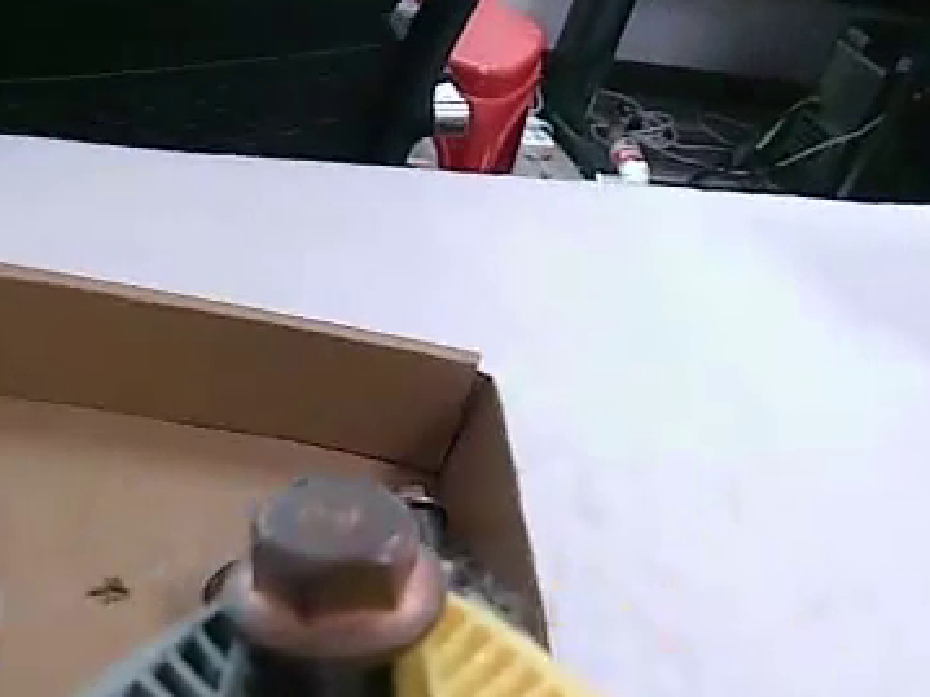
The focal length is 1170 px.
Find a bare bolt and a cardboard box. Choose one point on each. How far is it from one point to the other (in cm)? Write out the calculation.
Bare bolt: at (338, 542), depth ≈ 11.2 cm
Cardboard box: at (66, 444), depth ≈ 34.9 cm
Gap across the image ≈ 8.5 cm
Depth gap = 34.9 - 11.2 = 23.7 cm
Total distance = sqrt(gap across the image^2 + depth gap^2) = sqrt(8.5^2 + 23.7^2) = 25.2 cm
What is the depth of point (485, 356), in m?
0.426
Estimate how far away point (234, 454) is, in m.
0.364
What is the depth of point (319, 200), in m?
0.485
